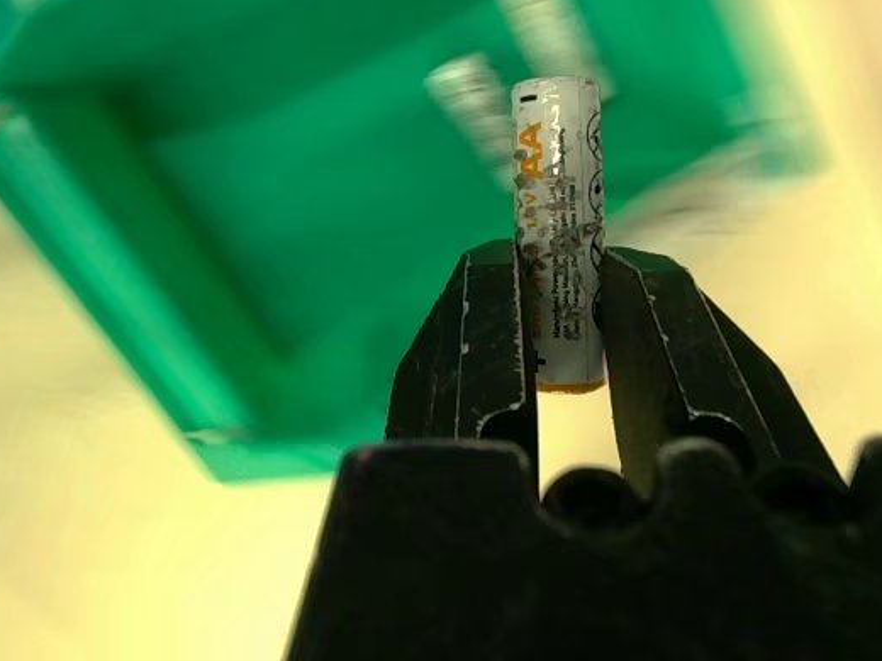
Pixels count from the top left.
* **camera range to the green bin at pixel (x=233, y=236):** 8 inches
* **depth of the upright AA battery at pixel (x=553, y=229):** 4 inches
* **the upright AA battery at pixel (x=553, y=229) long side:** 2 inches
* **3D dist the upright AA battery at pixel (x=553, y=229) to the green bin at pixel (x=233, y=236):** 5 inches
